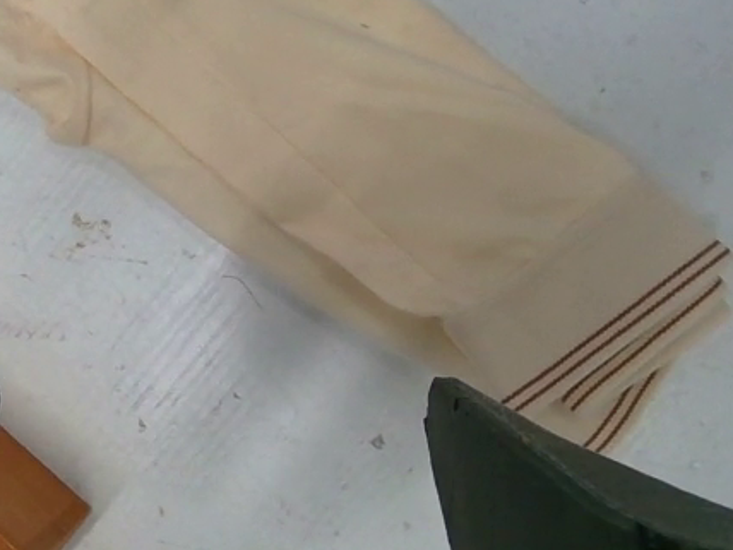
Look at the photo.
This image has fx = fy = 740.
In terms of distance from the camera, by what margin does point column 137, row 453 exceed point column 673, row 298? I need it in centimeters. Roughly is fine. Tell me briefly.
That's about 4 cm.
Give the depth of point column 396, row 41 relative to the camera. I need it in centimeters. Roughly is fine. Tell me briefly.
Point column 396, row 41 sits about 24 cm away.
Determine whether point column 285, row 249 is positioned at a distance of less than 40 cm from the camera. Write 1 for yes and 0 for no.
1
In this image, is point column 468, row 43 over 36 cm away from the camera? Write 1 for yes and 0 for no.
0
